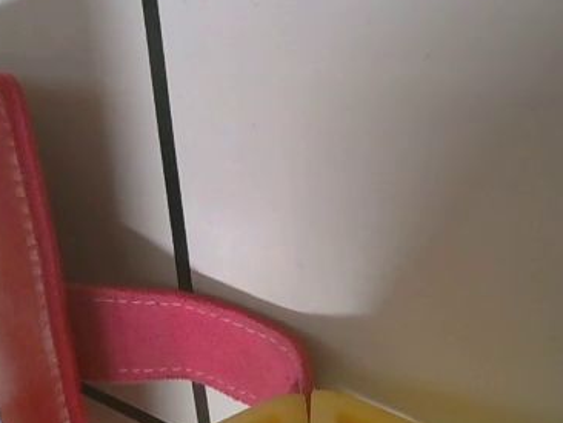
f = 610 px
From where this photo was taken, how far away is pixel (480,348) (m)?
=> 0.084 m or so.
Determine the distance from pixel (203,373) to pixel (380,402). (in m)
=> Best guess: 0.039 m.
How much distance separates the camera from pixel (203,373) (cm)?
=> About 12.1 cm from the camera.
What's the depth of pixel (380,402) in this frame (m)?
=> About 0.099 m from the camera.
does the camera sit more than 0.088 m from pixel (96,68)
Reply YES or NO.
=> YES
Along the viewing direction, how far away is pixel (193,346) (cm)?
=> It's about 12.0 cm away.
